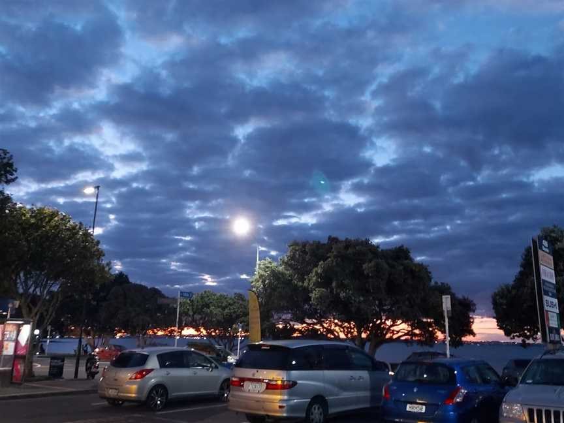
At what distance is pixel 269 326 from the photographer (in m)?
35.7

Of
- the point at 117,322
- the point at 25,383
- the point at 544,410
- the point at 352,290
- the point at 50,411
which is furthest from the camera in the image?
the point at 117,322

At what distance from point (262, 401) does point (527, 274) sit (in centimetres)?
2708

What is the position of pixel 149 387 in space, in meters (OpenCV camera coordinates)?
(-3.47, 4.62, 14.92)

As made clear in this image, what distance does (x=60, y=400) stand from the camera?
17688 mm

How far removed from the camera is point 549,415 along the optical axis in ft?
27.9

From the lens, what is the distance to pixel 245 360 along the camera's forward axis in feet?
40.4

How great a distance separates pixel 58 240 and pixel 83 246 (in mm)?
1315

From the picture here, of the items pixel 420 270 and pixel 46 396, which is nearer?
pixel 46 396

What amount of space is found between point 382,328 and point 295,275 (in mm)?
6114

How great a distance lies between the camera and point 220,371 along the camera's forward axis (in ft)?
56.2

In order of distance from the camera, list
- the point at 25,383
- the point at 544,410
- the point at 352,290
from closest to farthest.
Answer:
the point at 544,410 → the point at 25,383 → the point at 352,290

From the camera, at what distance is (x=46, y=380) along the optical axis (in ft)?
77.5

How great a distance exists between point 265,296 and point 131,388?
70.7 ft

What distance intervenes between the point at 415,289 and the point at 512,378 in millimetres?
21220

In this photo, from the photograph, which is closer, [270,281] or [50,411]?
[50,411]

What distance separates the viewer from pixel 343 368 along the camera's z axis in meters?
12.8

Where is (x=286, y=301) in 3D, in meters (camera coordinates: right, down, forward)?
(0.26, 5.48, 34.41)

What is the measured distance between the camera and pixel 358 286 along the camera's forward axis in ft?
104

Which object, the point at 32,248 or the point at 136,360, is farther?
the point at 32,248

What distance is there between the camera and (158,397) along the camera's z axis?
1511cm

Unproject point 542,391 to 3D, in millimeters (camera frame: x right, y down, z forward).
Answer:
(4193, 2902, 9133)

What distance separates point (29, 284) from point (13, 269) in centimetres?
150
